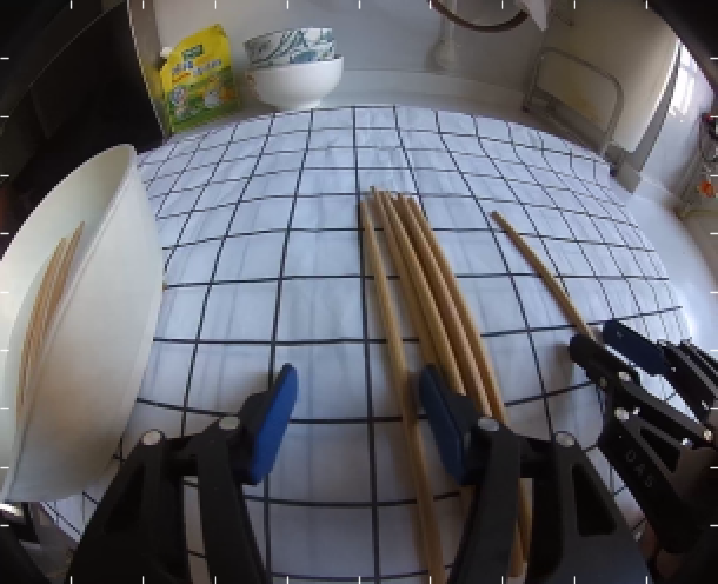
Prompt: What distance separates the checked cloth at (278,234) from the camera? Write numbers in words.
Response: seventeen centimetres

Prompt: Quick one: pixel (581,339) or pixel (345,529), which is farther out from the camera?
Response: pixel (581,339)

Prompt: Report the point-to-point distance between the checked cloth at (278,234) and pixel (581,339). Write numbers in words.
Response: twenty centimetres

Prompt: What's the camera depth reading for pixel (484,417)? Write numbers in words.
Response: eight centimetres

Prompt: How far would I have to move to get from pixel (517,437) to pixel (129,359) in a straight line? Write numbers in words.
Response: sixteen centimetres

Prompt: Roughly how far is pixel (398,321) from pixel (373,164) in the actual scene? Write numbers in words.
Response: fifteen centimetres

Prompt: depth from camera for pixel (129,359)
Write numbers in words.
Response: ten centimetres

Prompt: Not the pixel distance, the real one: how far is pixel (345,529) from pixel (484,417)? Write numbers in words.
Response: seven centimetres

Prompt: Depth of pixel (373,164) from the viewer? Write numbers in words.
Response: twenty-two centimetres

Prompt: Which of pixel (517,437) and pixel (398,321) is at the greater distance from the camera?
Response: pixel (398,321)

